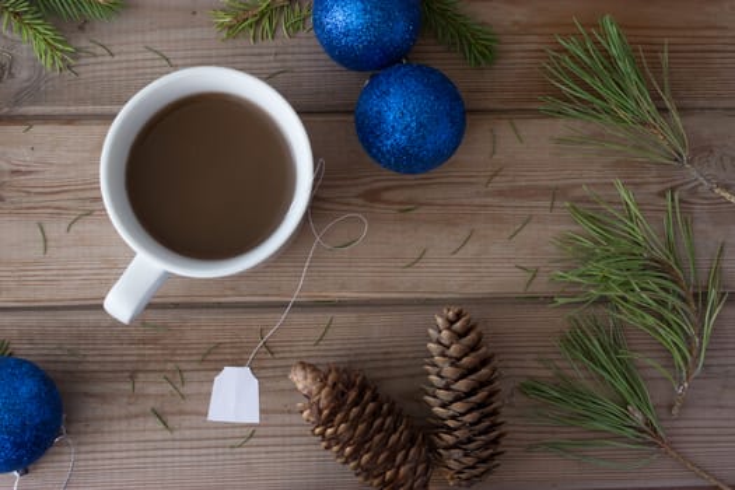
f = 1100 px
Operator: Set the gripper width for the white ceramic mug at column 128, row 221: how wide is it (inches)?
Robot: I'd estimate 3.5 inches.
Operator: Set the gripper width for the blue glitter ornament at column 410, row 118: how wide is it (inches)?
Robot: I'd estimate 1.9 inches.
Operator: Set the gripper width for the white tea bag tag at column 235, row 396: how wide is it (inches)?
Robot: I'd estimate 1.0 inches.
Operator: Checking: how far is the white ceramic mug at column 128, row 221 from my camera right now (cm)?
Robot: That's 48.1 centimeters.
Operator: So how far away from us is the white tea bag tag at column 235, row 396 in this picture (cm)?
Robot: It's 52.5 centimeters away.
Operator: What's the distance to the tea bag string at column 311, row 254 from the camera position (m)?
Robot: Looks like 0.532 meters.
